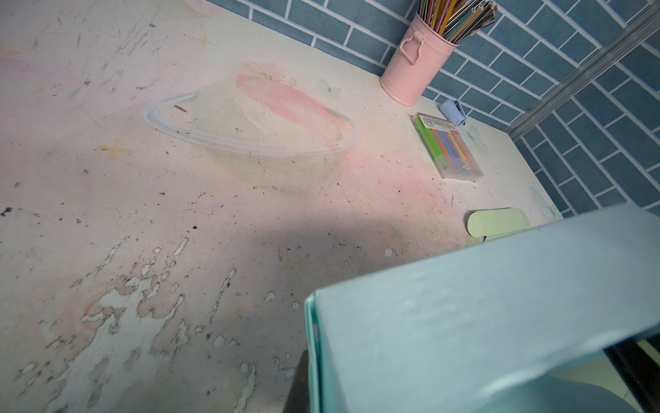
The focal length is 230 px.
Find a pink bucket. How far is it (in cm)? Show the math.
Location: (422, 53)
Opposite edges: (396, 50), (433, 77)
Size in pixels = √((433 - 396)² + (77 - 50)²) = 46 px
Physical size ≈ 8.7 cm
Distance = focal length × physical size / size in pixels = 230 × 8.7 / 46 = 43.5 cm
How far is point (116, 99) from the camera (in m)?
0.236
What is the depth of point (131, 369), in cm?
14.8
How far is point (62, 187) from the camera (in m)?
0.181
